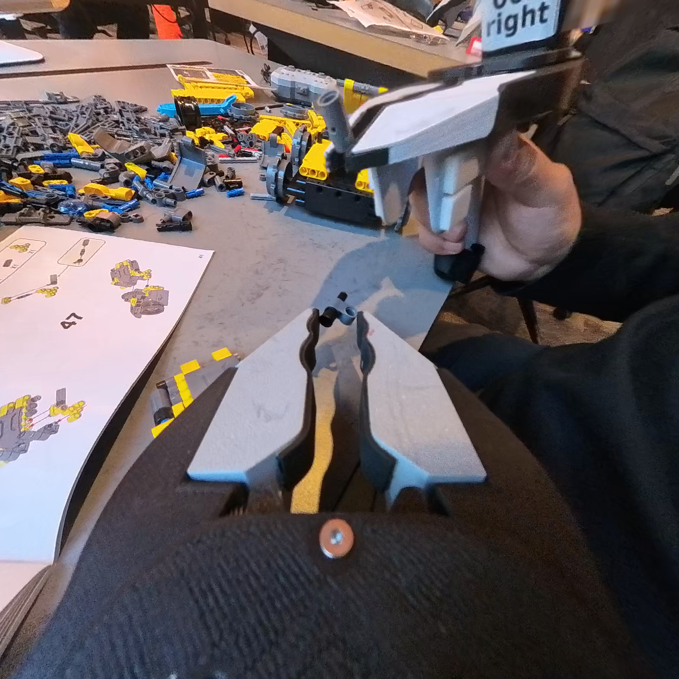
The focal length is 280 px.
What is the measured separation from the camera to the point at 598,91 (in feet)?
2.398

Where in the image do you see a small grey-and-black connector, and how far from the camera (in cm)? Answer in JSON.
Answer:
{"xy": [340, 312], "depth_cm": 14.2}

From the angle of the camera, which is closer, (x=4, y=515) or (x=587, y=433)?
(x=4, y=515)

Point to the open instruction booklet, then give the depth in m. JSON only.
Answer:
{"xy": [92, 312], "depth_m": 0.160}

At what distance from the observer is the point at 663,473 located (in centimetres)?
11.7

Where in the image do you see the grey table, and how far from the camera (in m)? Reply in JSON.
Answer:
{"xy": [264, 257], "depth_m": 0.217}

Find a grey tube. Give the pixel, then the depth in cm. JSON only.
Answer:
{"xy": [336, 121], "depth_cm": 9.4}

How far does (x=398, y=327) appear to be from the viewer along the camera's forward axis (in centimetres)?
19.3

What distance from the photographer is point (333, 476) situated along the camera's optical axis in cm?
13.0

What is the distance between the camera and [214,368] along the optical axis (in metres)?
0.135

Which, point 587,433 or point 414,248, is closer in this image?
point 587,433

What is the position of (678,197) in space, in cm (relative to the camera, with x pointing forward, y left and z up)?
(80.5, -95.9, 40.1)

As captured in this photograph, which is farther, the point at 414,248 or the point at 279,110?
the point at 279,110

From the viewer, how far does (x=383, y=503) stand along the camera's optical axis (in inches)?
5.15

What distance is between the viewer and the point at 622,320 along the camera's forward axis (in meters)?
0.256

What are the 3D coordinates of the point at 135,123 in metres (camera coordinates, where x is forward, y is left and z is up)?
(0.313, 0.223, 0.237)

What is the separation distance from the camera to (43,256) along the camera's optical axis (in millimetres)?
181

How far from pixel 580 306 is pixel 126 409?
34.7cm

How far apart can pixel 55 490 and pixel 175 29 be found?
3.320 metres

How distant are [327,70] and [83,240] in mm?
681

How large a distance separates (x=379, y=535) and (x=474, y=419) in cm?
4.1
